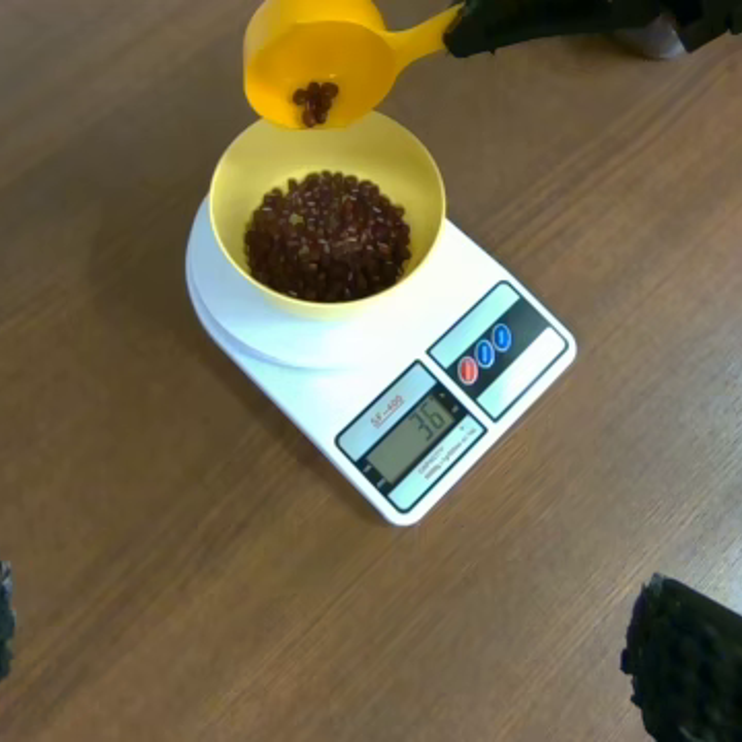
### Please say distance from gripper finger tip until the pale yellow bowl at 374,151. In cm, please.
It's 32.2 centimetres.

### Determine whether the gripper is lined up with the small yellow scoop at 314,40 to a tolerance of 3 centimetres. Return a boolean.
False

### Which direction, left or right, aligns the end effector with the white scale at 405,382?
For the white scale at 405,382, it's right.

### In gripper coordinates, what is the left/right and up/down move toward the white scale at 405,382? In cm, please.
The sideways and vertical offset from the gripper's axis to the white scale at 405,382 is 4.1 centimetres right and 9.8 centimetres down.

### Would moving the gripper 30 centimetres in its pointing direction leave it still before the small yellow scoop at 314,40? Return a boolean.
False

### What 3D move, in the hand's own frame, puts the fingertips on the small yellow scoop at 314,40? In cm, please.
It's 0.7 centimetres left, 7.4 centimetres up and 22.2 centimetres forward in the gripper's frame.

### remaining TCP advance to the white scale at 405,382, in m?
Something like 0.262 metres.

